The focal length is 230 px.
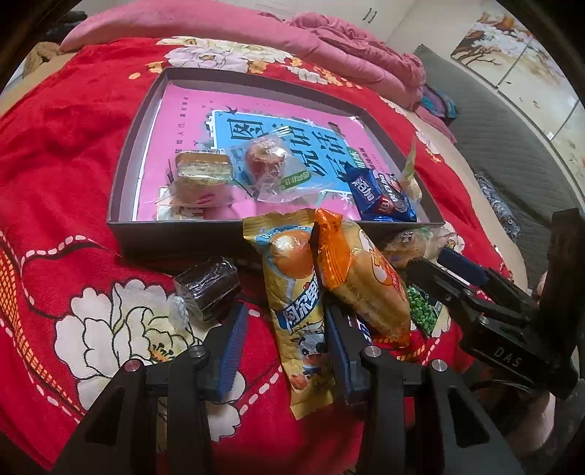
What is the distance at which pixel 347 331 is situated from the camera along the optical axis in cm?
9.2

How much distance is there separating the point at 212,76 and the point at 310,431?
0.346 meters

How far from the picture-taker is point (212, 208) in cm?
14.1

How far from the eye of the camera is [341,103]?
0.933ft

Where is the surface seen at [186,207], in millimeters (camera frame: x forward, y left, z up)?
(129, 64, 27)

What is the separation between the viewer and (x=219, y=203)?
13.7 centimetres

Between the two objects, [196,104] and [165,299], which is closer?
[165,299]

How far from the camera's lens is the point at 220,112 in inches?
7.80

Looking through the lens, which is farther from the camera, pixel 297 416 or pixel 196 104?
pixel 196 104

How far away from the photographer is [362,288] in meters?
0.112

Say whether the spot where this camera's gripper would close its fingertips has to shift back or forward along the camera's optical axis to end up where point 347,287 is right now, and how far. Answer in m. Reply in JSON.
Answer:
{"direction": "back", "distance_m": 0.022}

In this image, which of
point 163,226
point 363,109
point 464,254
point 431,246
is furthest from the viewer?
point 363,109

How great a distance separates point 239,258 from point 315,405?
0.099m

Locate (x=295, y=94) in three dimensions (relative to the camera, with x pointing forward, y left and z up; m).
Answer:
(0.259, -0.010, 0.216)

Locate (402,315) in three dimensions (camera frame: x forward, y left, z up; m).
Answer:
(0.131, -0.075, -0.043)

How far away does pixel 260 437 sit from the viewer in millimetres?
86

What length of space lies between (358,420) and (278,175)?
0.559ft

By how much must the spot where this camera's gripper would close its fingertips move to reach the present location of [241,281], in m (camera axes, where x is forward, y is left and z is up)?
(-0.002, 0.027, 0.017)

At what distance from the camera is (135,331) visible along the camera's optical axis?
88mm

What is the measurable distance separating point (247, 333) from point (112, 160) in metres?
0.159

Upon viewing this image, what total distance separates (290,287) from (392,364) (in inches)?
2.31

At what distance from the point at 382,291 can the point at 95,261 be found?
6.26 inches

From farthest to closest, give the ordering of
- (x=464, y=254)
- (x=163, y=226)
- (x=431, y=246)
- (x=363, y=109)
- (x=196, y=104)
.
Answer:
(x=363, y=109)
(x=464, y=254)
(x=196, y=104)
(x=431, y=246)
(x=163, y=226)

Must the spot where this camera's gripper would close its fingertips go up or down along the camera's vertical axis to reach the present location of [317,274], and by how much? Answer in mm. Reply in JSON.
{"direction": "up", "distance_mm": 22}

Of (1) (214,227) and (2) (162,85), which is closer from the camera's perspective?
(1) (214,227)

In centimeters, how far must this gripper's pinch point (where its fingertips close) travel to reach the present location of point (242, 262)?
3.9

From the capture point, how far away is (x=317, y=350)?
10.8 centimetres
